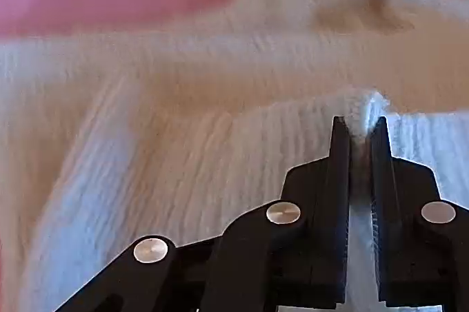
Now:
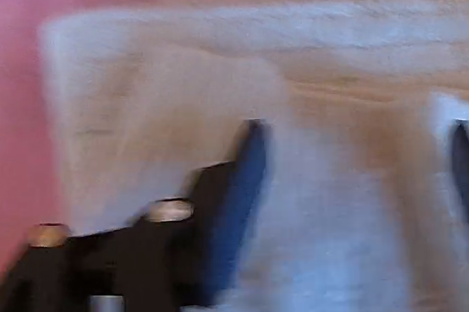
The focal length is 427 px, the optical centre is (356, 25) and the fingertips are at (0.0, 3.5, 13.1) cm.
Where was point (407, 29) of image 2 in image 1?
[292, 64]
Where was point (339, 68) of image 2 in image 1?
[229, 101]
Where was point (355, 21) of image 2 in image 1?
[245, 56]
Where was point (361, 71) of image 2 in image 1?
[249, 104]
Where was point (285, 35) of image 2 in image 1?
[182, 68]
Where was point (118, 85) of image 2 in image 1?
[44, 111]
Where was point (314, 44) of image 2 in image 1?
[207, 78]
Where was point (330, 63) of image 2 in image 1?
[220, 96]
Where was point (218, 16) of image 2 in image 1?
[127, 47]
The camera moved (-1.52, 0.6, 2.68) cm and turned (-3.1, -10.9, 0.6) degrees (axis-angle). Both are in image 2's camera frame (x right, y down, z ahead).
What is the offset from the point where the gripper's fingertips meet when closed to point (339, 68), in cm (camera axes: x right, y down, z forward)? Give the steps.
Match in image 1: (229, 101)
Lens distortion: too large to triangulate
Depth ~ 18.5 cm
Right of the camera = (x - centre x) * depth / focal length = (339 - 356) * 18.5 / 427 = -0.7 cm
Down from the camera = (y - centre y) * depth / focal length = (68 - 25) * 18.5 / 427 = 1.9 cm
From the fingertips = (right, down, depth) - fingertips = (-0.7, 1.9, 18.5) - (0.0, 3.5, 13.1) = (-0.7, -1.6, 5.4) cm
Between the fingers? no
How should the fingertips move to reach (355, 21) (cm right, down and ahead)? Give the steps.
Match in image 1: (245, 56)
Lens distortion: too large to triangulate
Depth ~ 19.9 cm
Right of the camera = (x - centre x) * depth / focal length = (355 - 356) * 19.9 / 427 = 0.0 cm
Down from the camera = (y - centre y) * depth / focal length = (21 - 25) * 19.9 / 427 = -0.2 cm
From the fingertips = (right, down, depth) - fingertips = (0.0, -0.2, 19.9) - (0.0, 3.5, 13.1) = (0.0, -3.7, 6.8) cm
Between the fingers? no
